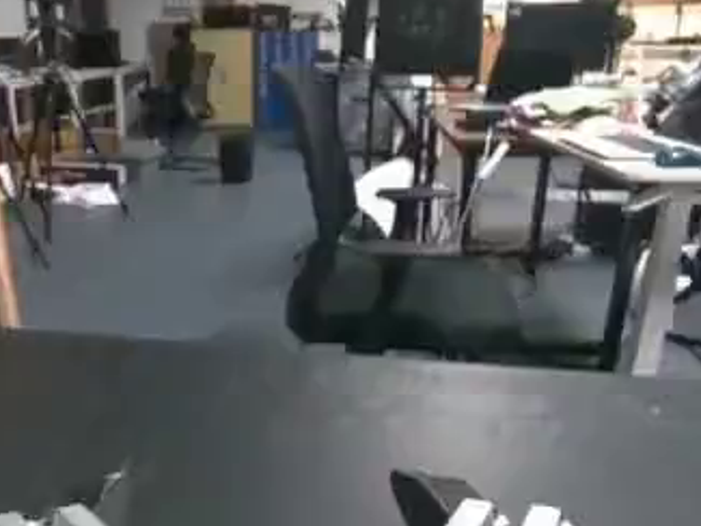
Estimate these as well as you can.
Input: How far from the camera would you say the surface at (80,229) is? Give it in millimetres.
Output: approx. 4011 mm
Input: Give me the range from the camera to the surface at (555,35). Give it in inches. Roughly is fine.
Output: approx. 140 in
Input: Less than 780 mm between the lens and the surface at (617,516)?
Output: yes
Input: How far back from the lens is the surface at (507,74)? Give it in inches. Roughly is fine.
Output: approx. 120 in
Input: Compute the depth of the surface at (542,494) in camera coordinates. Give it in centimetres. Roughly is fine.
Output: approx. 44 cm
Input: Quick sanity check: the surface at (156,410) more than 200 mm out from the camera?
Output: yes
